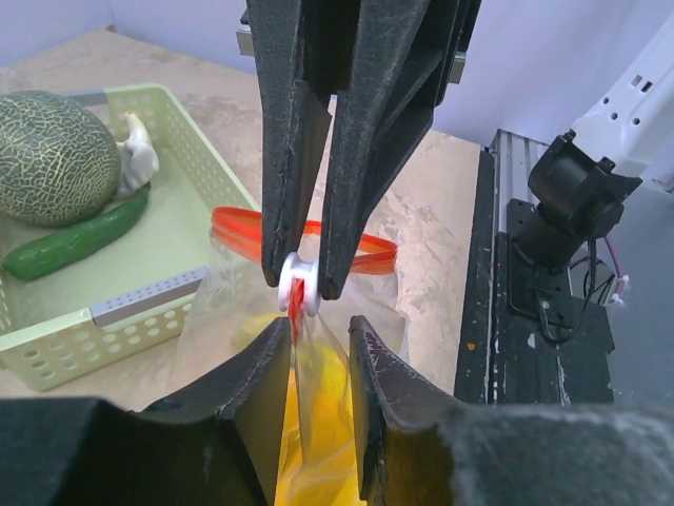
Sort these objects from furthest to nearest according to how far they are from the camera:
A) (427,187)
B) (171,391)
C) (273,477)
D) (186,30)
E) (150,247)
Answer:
1. (186,30)
2. (427,187)
3. (150,247)
4. (171,391)
5. (273,477)

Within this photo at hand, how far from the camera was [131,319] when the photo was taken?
0.294 metres

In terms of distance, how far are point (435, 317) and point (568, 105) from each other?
0.456 m

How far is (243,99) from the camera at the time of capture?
63.9 centimetres

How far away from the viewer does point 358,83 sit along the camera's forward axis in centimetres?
8.8

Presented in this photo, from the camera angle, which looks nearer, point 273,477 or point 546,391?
point 273,477

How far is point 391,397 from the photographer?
0.081 meters

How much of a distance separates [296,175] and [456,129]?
0.682 m

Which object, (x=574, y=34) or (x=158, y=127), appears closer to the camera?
(x=158, y=127)

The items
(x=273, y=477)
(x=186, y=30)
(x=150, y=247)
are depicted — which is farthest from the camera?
(x=186, y=30)

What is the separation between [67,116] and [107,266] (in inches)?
5.29

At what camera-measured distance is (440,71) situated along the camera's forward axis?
0.415 ft

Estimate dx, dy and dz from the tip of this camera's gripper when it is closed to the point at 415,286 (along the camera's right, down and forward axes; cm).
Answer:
(8.6, 0.7, 28.9)

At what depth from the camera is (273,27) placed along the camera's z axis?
0.290 feet

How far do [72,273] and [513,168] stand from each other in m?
0.593

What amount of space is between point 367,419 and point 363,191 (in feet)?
0.165

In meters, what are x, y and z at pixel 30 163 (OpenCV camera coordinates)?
(-0.251, -0.074, 0.325)

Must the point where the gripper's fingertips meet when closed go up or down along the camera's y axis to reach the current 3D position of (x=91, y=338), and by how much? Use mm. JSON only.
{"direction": "down", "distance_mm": 32}

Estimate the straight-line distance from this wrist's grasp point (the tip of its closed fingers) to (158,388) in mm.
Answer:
230

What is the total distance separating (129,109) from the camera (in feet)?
1.491

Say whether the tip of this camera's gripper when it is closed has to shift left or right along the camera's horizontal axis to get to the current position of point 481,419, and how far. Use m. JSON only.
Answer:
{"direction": "right", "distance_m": 0.020}

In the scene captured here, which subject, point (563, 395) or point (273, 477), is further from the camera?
point (563, 395)

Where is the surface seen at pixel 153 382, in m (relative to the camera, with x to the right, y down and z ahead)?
(-0.149, 0.099, 0.320)

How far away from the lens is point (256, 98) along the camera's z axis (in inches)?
25.52

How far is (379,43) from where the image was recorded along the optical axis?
8.6 cm

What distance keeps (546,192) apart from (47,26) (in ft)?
2.523

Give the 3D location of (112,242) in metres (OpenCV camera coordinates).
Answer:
(-0.227, -0.013, 0.402)
